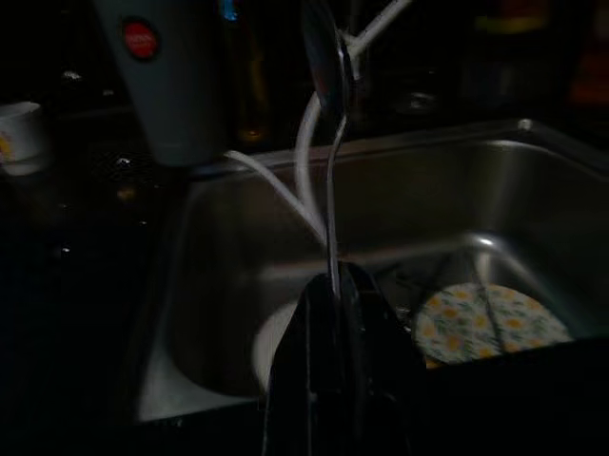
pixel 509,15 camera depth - 21.7 inches
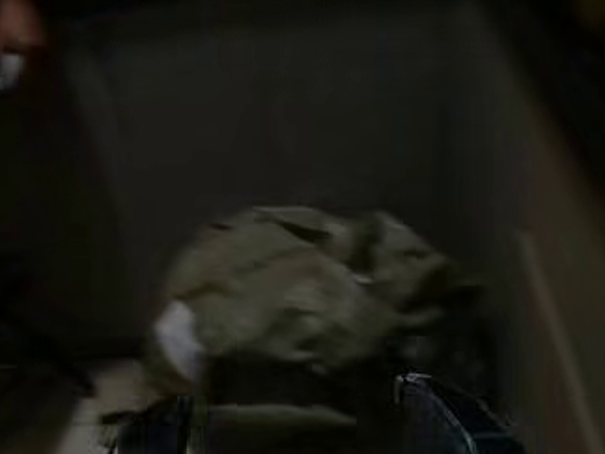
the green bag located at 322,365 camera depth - 40.0 inches
